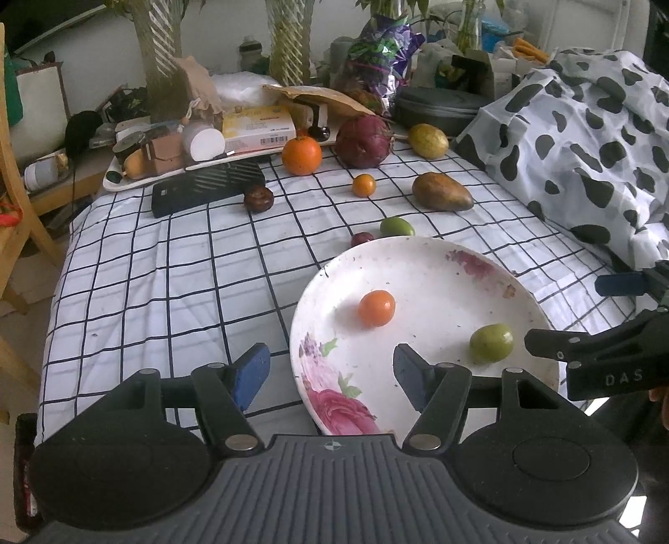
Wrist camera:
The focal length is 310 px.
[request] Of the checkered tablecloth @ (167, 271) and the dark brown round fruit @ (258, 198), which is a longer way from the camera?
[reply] the dark brown round fruit
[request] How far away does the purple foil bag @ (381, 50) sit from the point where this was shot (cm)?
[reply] 42.3cm
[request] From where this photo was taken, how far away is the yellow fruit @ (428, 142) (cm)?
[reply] 41.6cm
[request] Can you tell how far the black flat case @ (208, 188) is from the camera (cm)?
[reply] 34.6cm
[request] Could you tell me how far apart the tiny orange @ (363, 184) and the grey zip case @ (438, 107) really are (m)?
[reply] 0.232m
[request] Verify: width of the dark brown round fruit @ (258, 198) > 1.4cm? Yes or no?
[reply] yes
